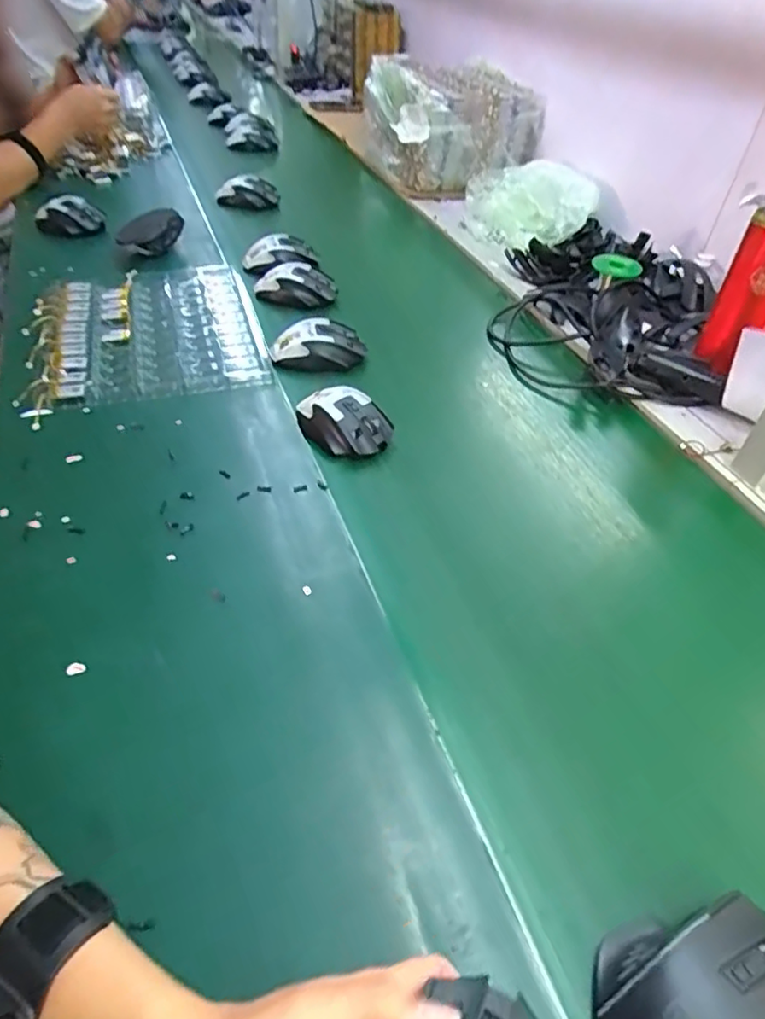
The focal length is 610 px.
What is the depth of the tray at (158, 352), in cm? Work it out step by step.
Opposite edges: (13, 403), (271, 364)
True size ≈ 33.1 cm
Size in pixels = √((271 − 13)² + (403 − 364)²) = 261 px
Distance from the camera = focal length × true size ÷ size in pixels = 610 × 33.1 ÷ 261 = 77.4 cm
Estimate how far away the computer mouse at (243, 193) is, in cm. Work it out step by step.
Opposite edges: (216, 191), (279, 198)
True size ≈ 12.1 cm
Size in pixels = √((279 − 216)² + (198 − 191)²) = 63 px
Distance from the camera = focal length × true size ÷ size in pixels = 610 × 12.1 ÷ 63 = 117.2 cm
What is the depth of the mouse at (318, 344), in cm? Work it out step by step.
Opposite edges: (269, 348), (366, 348)
True size ≈ 12.0 cm
Size in pixels = 366 − 269 = 97 px
Distance from the camera = focal length × true size ÷ size in pixels = 610 × 12.0 ÷ 97 = 75.5 cm
